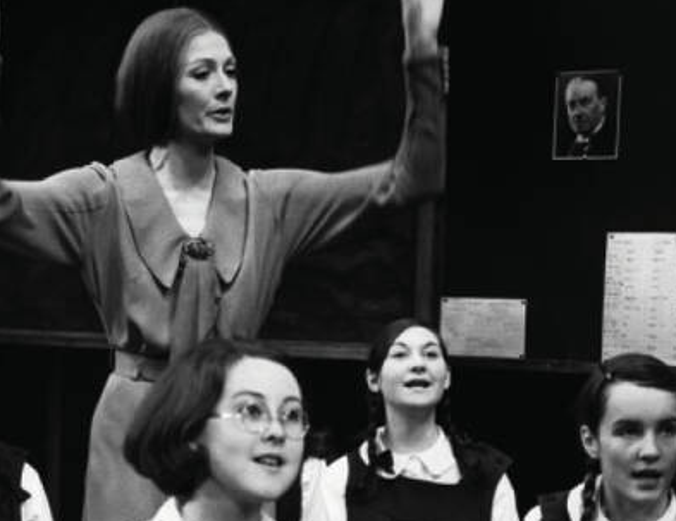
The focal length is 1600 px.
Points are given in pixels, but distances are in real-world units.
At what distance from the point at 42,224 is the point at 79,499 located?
1694 millimetres

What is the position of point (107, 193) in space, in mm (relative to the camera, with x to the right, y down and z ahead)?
(-295, -86, 2042)

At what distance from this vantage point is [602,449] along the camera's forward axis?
2304 mm

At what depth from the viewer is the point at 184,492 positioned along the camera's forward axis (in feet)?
5.72

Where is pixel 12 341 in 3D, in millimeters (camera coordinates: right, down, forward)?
(-731, 182, 3567)

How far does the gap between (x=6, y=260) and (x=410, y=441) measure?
1.29 meters

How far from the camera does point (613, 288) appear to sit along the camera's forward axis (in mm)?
2974

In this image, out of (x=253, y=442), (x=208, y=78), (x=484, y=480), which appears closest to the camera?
(x=253, y=442)

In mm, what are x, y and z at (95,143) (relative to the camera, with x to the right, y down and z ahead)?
(-530, -256, 3484)

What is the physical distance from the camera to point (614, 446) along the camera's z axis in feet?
7.48

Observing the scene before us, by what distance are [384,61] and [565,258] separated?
538 millimetres

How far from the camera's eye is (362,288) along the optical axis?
127 inches

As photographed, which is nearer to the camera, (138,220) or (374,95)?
(138,220)

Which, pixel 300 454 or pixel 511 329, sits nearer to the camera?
pixel 300 454

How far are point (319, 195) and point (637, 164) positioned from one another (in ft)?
3.41

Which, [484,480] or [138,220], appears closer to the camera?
[138,220]

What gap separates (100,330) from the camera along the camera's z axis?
3522 millimetres

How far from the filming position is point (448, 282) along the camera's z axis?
3152 mm

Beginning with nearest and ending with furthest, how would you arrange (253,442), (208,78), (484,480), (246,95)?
(253,442)
(208,78)
(484,480)
(246,95)

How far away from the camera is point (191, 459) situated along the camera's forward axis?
172cm

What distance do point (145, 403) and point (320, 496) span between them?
1054 mm

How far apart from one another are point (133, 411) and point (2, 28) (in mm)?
1733

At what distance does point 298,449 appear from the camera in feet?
5.70
